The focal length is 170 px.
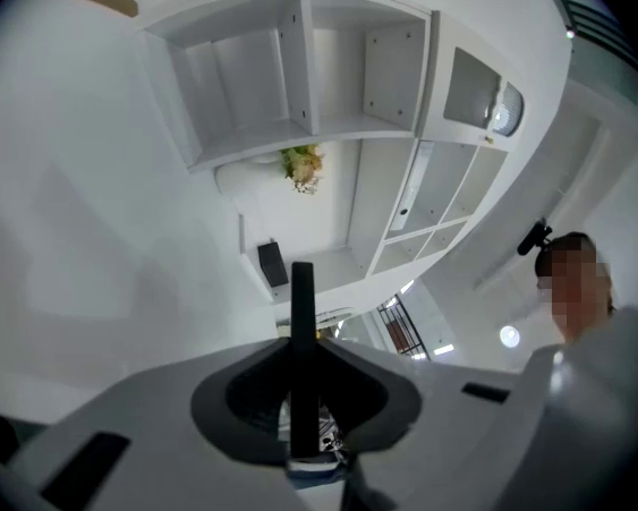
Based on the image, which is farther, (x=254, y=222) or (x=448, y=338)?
(x=448, y=338)

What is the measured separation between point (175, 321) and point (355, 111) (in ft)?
2.258

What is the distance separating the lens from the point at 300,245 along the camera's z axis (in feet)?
2.938

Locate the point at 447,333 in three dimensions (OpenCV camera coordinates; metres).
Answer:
(3.948, 2.385, 4.377)

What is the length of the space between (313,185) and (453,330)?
6007mm

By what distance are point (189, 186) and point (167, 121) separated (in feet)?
0.403

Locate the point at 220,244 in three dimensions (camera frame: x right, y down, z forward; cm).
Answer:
(-23.2, -2.7, 36.4)

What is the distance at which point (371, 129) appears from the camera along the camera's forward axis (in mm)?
314

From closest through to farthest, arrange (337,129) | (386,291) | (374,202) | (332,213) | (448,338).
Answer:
(337,129), (374,202), (332,213), (386,291), (448,338)

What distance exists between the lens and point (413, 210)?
29.72 inches

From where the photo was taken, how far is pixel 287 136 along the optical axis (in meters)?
0.291

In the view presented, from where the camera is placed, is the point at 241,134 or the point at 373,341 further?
the point at 373,341

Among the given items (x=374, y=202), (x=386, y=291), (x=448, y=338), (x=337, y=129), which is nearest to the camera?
(x=337, y=129)

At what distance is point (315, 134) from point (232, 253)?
1.189 ft

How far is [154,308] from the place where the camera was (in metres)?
0.127

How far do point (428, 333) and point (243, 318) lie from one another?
20.822 feet

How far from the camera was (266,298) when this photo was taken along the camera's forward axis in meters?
0.770

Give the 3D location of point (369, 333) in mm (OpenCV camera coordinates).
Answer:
(1449, 2191, 4508)

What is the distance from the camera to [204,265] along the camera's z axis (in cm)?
26.5

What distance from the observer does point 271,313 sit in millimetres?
798

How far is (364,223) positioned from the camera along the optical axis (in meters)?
0.737

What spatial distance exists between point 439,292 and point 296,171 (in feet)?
19.579

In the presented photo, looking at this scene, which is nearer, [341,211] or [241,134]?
[241,134]
